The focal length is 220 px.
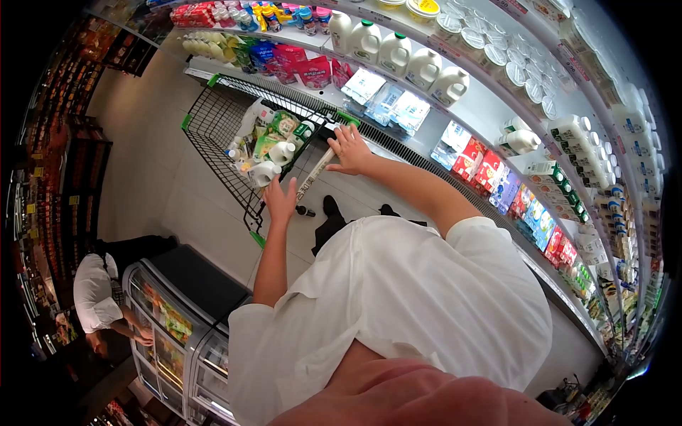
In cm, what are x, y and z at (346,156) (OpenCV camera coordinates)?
(1.2, -19.5, 62.9)

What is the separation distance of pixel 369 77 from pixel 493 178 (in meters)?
0.788

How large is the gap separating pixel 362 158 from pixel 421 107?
19.94 inches

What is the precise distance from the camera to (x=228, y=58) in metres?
1.018

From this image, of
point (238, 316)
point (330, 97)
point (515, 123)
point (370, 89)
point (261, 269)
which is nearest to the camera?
point (238, 316)

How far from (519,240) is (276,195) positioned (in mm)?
1622

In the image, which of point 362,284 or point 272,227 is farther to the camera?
point 272,227

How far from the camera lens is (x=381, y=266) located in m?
0.318

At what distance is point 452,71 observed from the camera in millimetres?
532

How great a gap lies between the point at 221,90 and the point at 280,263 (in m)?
1.093

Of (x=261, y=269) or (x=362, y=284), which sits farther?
(x=261, y=269)

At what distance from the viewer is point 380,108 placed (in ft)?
3.209

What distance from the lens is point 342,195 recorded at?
65.58 inches

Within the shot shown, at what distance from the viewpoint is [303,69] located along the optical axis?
93.9 centimetres

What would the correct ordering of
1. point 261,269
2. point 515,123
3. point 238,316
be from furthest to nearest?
1. point 515,123
2. point 261,269
3. point 238,316

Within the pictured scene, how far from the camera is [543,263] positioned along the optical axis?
1.145 meters

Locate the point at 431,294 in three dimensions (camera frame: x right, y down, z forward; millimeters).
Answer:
(102, 82, 227)

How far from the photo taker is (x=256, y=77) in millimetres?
1134

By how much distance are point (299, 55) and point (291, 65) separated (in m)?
0.084

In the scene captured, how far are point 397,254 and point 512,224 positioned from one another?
1.338 m

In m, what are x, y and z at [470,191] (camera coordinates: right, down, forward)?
(0.753, -0.182, 1.134)

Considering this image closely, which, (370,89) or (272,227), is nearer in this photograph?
(272,227)

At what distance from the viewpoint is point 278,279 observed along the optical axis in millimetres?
553
